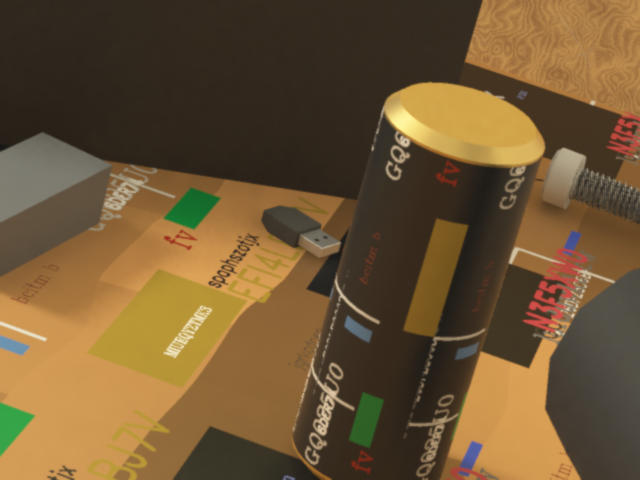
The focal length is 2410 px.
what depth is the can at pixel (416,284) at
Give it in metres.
0.76 meters

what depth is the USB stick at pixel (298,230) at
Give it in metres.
0.95 meters

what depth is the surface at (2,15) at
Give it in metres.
0.95 meters

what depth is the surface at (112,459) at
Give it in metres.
0.79 meters

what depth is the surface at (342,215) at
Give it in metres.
0.99 meters

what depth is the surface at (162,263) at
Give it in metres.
0.92 meters

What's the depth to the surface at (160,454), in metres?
0.80 meters

